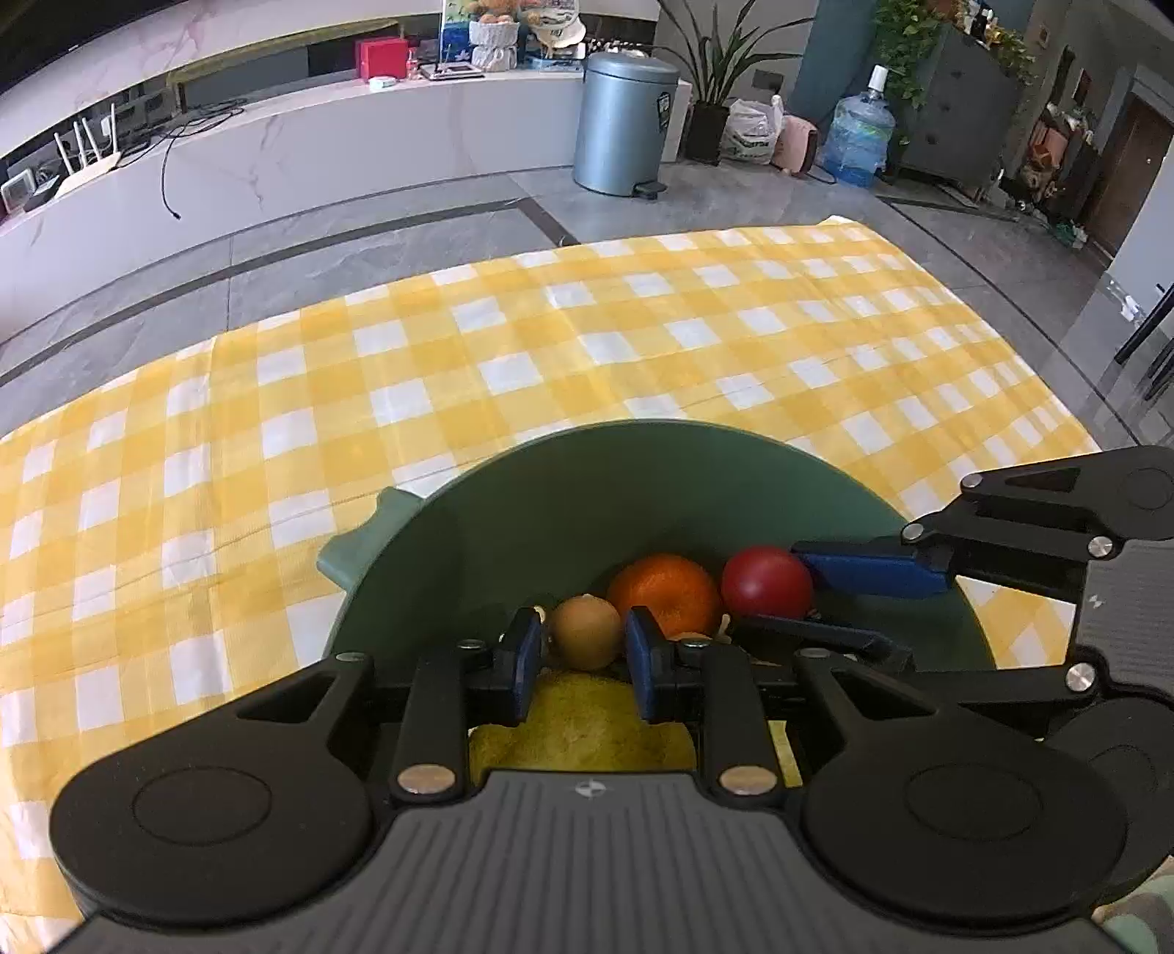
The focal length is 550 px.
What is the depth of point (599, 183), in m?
1.335
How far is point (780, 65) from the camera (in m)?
1.669
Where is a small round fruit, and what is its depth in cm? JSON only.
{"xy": [585, 632], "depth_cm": 15.4}
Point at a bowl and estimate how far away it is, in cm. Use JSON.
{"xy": [588, 478], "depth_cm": 17.3}
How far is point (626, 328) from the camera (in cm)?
32.7
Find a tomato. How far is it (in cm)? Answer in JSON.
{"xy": [765, 584], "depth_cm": 16.5}
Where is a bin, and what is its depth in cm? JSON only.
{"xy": [628, 122], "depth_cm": 117.9}
